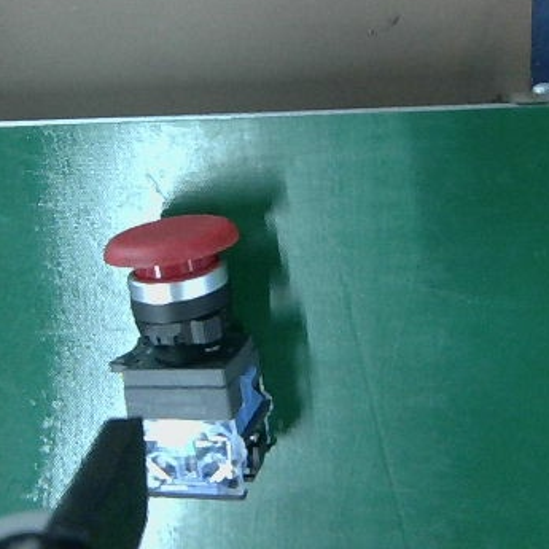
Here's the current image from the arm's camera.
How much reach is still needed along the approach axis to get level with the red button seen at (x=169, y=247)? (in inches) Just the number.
2.1
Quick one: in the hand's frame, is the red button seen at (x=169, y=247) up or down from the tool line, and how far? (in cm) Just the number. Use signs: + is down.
-2.9
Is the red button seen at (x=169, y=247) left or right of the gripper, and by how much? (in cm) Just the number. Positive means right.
-5.1
